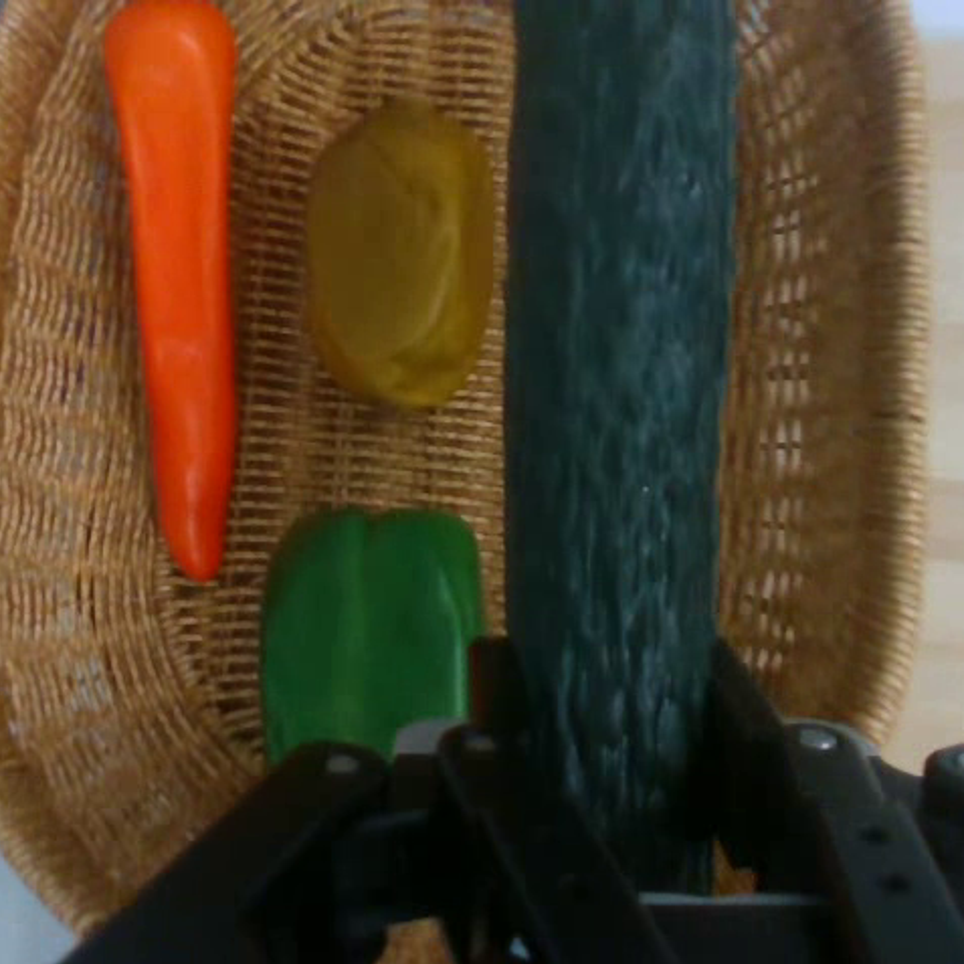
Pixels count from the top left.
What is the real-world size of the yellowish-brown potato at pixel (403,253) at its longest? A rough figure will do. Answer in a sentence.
It comes to about 9 centimetres.
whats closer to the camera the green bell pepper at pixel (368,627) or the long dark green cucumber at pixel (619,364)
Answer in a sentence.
Pretty sure it's the long dark green cucumber.
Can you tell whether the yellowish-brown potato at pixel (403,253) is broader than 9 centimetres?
No.
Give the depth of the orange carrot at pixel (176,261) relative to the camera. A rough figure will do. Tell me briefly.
Roughly 37 centimetres.
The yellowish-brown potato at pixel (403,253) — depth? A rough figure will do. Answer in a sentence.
I'd say 35 centimetres.
